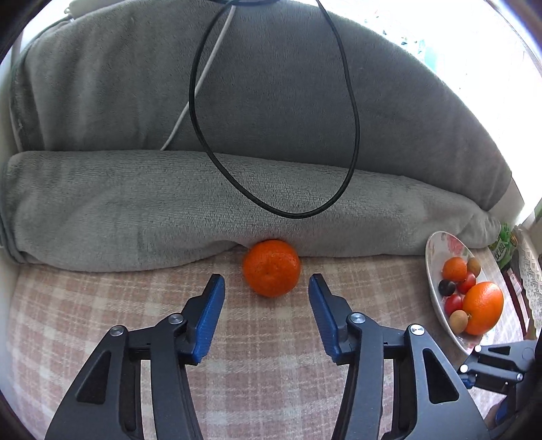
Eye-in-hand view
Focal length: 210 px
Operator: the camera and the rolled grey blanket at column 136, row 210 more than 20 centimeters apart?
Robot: No
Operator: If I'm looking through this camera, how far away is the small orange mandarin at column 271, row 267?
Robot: It's 13.6 centimeters away.
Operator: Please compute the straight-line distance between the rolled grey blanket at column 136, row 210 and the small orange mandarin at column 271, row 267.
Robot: Estimated: 10.4 centimeters.
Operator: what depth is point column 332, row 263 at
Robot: About 18.8 centimeters from the camera.
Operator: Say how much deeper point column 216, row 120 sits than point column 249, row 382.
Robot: By about 2.8 centimeters.
